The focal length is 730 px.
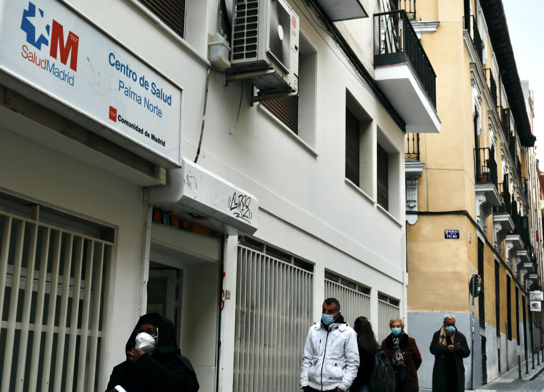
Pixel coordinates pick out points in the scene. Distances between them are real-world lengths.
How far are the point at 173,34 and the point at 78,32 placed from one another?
6.82ft

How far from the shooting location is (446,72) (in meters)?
20.9

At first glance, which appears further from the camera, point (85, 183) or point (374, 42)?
point (374, 42)

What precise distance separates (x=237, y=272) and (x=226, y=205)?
1565 millimetres

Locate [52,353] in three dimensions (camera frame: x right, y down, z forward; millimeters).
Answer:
(-1691, 1214, 5656)

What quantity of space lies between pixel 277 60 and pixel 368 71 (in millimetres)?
6088

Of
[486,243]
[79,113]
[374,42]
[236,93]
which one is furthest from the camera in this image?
[486,243]

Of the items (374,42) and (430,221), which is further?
(430,221)

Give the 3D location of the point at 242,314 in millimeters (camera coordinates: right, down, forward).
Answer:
(-343, 1369, 8445)

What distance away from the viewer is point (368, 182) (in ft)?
44.6

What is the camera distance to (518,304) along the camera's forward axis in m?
35.0

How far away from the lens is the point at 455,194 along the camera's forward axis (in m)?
20.3

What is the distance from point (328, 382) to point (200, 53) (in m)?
3.77

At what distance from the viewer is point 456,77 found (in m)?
20.8

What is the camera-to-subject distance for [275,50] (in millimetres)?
7879

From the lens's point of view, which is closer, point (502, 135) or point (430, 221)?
point (430, 221)

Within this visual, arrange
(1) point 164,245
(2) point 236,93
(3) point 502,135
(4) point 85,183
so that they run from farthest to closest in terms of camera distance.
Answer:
(3) point 502,135, (2) point 236,93, (1) point 164,245, (4) point 85,183

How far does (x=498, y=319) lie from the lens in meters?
25.8

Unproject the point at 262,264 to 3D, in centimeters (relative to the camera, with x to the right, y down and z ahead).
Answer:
(-12, 84, 906)

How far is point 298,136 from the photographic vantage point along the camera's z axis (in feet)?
33.6

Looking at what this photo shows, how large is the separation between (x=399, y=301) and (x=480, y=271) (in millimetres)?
8008

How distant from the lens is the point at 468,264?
65.7 feet

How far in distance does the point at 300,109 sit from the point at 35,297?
241 inches
